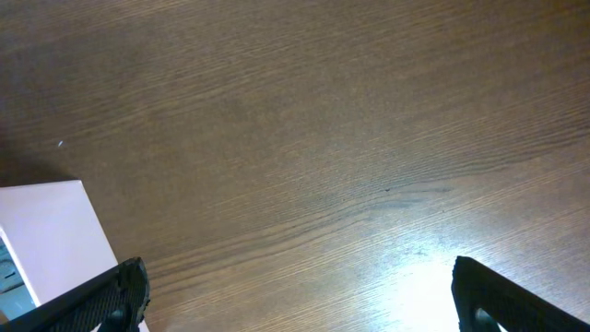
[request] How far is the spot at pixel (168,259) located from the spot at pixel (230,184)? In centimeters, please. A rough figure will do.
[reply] Just about 10 centimeters.
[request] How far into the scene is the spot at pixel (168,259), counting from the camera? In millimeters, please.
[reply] Its depth is about 302 millimeters.
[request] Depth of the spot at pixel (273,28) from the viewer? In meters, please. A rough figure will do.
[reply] It's 0.31 meters away.
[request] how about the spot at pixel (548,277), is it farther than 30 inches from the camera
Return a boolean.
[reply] false
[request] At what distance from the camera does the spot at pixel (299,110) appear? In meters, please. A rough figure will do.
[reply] 0.31 meters.
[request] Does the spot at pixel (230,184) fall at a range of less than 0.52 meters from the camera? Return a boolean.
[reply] true
